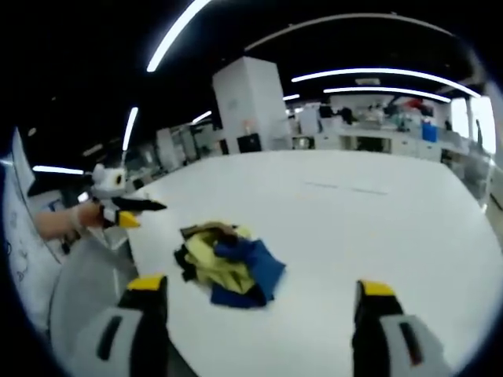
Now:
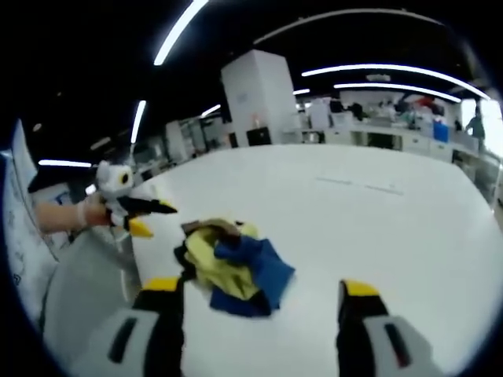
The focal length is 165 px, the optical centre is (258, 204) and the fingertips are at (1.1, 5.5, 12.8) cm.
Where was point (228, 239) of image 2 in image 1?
[226, 239]
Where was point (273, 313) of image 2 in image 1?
[267, 304]
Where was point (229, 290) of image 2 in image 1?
[228, 285]
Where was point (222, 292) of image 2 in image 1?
[222, 288]
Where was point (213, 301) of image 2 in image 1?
[213, 297]
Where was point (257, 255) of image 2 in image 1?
[252, 253]
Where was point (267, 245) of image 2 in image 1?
[260, 245]
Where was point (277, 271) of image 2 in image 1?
[269, 267]
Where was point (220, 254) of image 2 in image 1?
[220, 253]
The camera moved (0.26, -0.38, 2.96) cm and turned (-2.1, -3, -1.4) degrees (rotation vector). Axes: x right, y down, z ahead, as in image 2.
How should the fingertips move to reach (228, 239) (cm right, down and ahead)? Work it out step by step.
Same point in image 1: (226, 239)
Lens distortion: small
Without the rotation = (226, 239) rotated by (2.1, 3, 1.4) degrees = (234, 232)
Disparity in y = 232 - 239 = -7 px, too small to triangulate
Depth by eye ≈ 20.4 cm
Right of the camera ≈ -3.9 cm
Down from the camera ≈ 4.6 cm
Offset = (right, down, depth) - fingertips = (-3.9, 4.6, 20.4) - (1.1, 5.5, 12.8) = (-5.0, -0.9, 7.6) cm
Between the fingers? no
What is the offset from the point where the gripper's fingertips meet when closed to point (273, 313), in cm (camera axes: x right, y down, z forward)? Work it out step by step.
Same point in image 1: (267, 304)
Lens distortion: too large to triangulate
Depth by eye ≈ 17.6 cm
Right of the camera ≈ 1.8 cm
Down from the camera ≈ 13.9 cm
Offset = (right, down, depth) - fingertips = (1.8, 13.9, 17.6) - (1.1, 5.5, 12.8) = (0.7, 8.4, 4.8) cm
Between the fingers? no
